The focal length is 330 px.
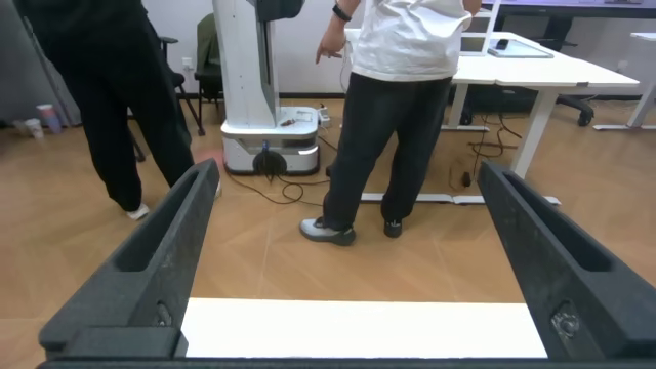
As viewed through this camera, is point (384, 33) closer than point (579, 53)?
Yes

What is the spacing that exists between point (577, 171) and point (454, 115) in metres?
0.886

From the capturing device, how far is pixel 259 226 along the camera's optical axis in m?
1.654

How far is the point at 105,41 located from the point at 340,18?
0.813 m

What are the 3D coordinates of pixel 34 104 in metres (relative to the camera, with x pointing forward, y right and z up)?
(2.465, -2.169, 0.598)

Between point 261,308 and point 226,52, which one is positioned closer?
point 261,308

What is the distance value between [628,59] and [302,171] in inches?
128.89

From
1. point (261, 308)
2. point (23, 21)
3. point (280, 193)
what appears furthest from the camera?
point (23, 21)

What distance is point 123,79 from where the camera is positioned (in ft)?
4.028

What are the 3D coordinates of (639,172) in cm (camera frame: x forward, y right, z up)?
(210.4, 203.5, 6.9)

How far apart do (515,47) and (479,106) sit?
1.054 meters

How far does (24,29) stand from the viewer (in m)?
2.184

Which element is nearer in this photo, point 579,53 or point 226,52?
point 226,52

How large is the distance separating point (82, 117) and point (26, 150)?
140.0 cm

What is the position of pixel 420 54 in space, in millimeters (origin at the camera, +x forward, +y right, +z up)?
(1027, 307, 401)

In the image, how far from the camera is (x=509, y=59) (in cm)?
162.0

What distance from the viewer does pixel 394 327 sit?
17.05 inches

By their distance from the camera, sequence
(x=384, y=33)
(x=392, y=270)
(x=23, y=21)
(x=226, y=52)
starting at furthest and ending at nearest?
(x=23, y=21)
(x=226, y=52)
(x=392, y=270)
(x=384, y=33)

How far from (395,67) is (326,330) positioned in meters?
0.864

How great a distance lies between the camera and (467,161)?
7.240 ft

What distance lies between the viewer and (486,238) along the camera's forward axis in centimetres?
159.5

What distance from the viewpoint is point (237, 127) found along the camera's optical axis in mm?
1919

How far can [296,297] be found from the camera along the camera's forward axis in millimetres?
1304
